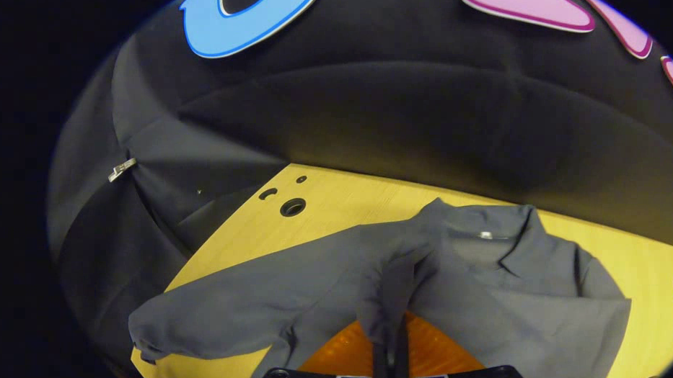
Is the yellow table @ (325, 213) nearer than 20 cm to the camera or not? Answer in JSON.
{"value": false}
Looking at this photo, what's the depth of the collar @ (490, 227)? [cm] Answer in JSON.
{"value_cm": 27.2}
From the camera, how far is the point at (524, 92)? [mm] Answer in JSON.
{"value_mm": 154}
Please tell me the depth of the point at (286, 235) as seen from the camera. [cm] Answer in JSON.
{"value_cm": 39.0}
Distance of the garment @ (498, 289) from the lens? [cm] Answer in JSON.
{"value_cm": 19.7}
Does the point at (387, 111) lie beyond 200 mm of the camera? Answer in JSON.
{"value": true}
